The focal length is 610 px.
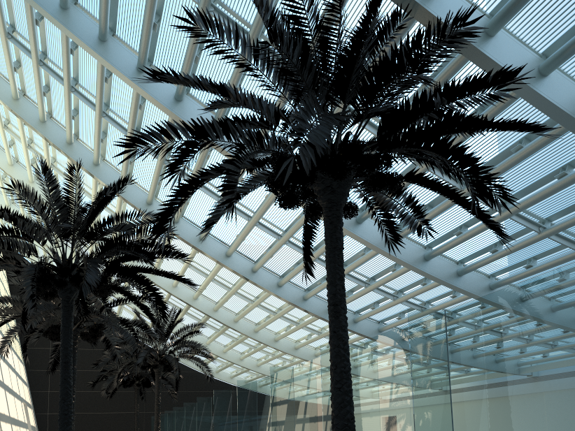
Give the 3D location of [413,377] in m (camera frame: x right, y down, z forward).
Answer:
(1.46, 1.85, 6.83)

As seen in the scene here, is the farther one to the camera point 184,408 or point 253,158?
point 184,408

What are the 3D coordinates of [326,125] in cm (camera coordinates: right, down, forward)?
(39, -87, 637)

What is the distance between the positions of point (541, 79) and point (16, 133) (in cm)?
1827

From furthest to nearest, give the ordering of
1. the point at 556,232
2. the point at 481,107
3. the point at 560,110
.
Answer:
1. the point at 556,232
2. the point at 481,107
3. the point at 560,110

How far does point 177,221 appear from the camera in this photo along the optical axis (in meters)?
19.3

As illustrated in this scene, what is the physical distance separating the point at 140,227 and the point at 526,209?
299 inches

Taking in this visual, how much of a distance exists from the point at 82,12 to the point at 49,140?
6147 millimetres

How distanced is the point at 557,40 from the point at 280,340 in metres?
18.6

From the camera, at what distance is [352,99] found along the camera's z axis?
24.8ft

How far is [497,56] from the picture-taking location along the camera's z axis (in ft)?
29.1

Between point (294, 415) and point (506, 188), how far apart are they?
6309 mm

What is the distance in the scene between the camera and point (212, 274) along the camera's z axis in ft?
71.0

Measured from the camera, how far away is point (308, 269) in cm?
978

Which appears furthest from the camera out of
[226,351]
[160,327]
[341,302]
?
[226,351]

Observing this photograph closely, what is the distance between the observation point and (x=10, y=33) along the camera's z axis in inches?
656

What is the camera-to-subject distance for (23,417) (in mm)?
25054

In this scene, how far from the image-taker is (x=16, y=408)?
22.9m

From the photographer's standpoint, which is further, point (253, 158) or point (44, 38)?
point (44, 38)

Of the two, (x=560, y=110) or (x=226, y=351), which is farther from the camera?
(x=226, y=351)

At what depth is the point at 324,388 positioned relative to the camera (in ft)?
30.8

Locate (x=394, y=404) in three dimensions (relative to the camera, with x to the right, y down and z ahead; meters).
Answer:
(1.49, 2.59, 8.12)

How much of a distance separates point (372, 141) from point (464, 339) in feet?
8.98
